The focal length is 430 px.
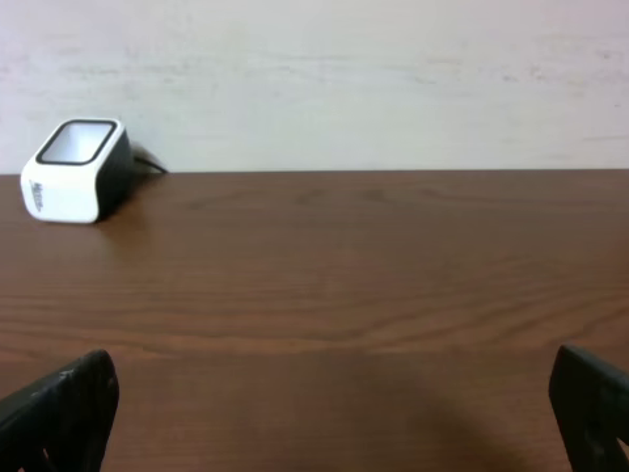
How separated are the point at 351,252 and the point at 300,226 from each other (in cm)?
7.5

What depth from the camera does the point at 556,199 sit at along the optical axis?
517 millimetres

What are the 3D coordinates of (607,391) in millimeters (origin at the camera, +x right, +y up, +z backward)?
(53, -28, -75)

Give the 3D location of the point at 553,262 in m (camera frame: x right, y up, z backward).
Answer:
(0.233, -0.026, -0.405)

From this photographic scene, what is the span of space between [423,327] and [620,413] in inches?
10.47

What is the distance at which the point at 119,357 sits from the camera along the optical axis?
0.313 m

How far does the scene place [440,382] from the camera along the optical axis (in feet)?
0.942

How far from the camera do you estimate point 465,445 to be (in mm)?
248

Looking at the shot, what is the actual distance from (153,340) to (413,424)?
0.653 feet

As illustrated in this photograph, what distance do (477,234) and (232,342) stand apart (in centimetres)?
28.2

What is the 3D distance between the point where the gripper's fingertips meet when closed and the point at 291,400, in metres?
0.198

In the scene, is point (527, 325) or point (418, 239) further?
point (418, 239)

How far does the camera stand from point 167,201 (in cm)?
52.7

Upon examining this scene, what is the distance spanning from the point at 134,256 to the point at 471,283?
0.324 meters

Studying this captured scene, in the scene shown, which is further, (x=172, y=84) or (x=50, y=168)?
(x=172, y=84)

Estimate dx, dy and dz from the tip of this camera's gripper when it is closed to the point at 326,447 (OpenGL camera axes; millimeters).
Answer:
(5, -90, -155)

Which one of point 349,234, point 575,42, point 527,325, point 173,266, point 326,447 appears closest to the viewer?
point 326,447

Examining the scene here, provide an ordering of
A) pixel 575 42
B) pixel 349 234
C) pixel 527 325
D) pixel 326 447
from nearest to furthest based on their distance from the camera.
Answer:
pixel 326 447 → pixel 527 325 → pixel 349 234 → pixel 575 42

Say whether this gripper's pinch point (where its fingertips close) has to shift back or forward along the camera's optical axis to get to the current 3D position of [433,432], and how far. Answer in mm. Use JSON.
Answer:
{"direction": "forward", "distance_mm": 161}

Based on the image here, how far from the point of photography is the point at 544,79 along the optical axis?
53.9cm

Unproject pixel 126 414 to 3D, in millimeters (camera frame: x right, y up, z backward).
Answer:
(-119, -113, -272)

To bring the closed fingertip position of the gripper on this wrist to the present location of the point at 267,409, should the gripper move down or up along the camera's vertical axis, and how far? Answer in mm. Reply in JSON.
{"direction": "down", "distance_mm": 77}

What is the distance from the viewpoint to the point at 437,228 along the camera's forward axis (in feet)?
1.514

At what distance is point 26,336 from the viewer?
33.4 centimetres

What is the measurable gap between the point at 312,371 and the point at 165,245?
22.5 cm

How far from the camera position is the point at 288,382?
291mm

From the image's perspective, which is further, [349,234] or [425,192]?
[425,192]
